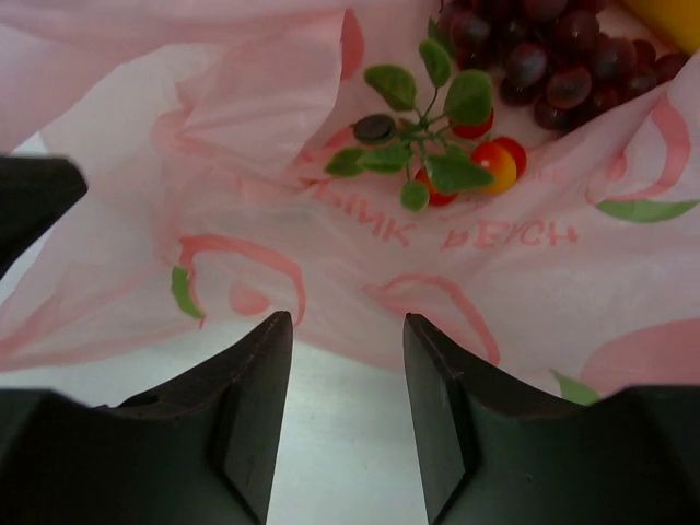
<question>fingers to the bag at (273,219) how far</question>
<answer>3.4in</answer>
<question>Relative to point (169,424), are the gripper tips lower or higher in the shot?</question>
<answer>higher</answer>
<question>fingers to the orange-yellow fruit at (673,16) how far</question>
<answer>9.1in</answer>
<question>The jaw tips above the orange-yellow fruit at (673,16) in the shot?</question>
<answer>no</answer>
